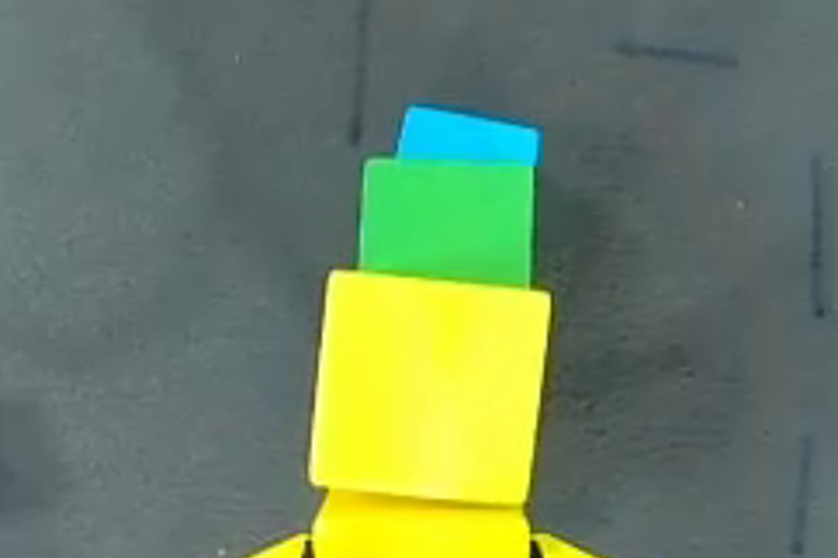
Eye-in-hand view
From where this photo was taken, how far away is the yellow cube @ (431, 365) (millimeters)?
Approximately 97 mm.
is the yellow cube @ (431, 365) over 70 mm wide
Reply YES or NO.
NO.
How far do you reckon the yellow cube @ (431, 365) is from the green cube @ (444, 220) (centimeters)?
3.6 cm or so.
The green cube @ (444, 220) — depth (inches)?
Maybe 5.0 in.
